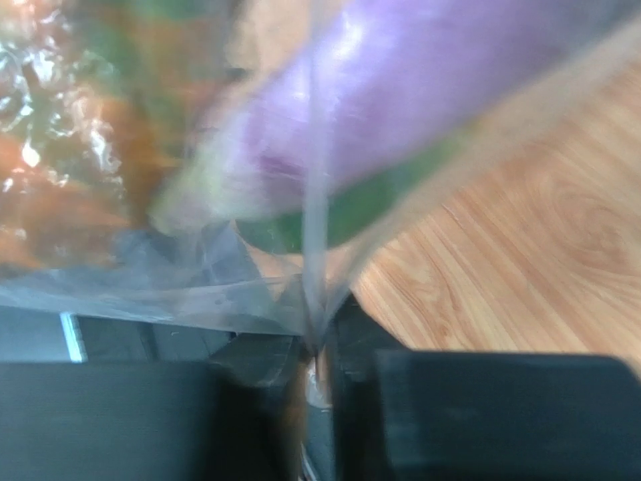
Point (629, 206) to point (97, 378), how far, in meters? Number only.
0.25
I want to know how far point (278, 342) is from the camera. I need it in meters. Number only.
0.09
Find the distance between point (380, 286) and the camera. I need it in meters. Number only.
0.25
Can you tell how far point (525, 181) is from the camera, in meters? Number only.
0.23
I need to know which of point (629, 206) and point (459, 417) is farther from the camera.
point (629, 206)
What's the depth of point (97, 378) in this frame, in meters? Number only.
0.03
